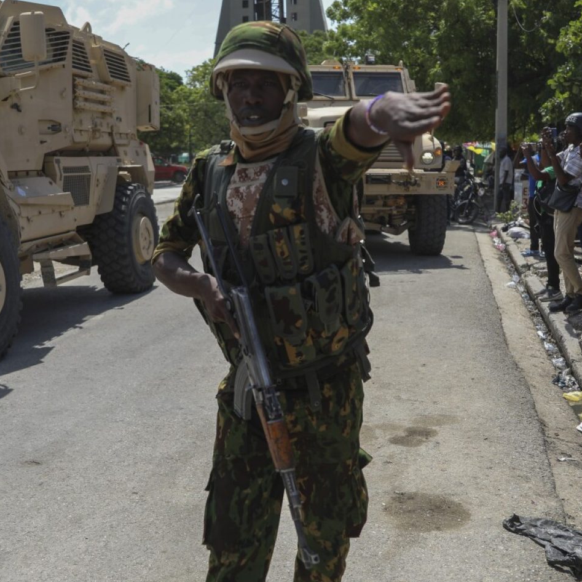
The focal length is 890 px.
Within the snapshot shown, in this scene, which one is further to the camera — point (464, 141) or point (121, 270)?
point (464, 141)

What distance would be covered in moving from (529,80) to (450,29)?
2.16 metres

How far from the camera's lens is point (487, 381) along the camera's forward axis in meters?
5.86

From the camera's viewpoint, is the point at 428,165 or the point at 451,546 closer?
the point at 451,546

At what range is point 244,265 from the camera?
2302 mm

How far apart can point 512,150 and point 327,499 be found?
19285 millimetres

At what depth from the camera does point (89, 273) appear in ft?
28.5

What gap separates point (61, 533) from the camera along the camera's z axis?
3.70 metres

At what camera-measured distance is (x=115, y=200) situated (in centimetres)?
932

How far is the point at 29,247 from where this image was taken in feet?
25.1

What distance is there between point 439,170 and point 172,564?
8.79 meters

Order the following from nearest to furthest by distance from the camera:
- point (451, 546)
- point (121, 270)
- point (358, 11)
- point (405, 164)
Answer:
point (405, 164)
point (451, 546)
point (121, 270)
point (358, 11)

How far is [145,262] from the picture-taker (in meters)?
9.60

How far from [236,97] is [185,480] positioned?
96.6 inches

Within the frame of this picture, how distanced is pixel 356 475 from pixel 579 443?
109 inches

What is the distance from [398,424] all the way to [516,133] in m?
20.2

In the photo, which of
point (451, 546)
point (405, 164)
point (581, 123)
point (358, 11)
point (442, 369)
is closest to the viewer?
point (405, 164)

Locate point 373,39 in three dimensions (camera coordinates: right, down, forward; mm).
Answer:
(2122, -6446, 22825)

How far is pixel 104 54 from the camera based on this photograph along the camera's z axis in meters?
9.16

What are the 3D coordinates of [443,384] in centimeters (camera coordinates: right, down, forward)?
(99, 61, 580)

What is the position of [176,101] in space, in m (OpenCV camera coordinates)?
(-7.07, -11.64, 54.74)

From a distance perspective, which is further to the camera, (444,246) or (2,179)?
(444,246)

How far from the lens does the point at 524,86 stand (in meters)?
20.2
